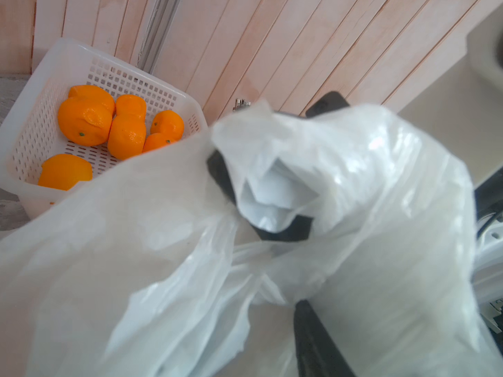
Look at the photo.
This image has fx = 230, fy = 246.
**Question:** State whether the basket located at (12,124) appears left or right of the gripper. Use a full sentence.
**Answer:** The basket located at (12,124) is positioned to the gripper's left.

**Question:** If we only count the gripper's forward direction, how far is the basket located at (12,124) from the fingertips (cm)? Use a full sentence.
**Answer:** Projected onto the approach axis, the distance from the fingertips to the basket located at (12,124) comes to 18 centimeters.

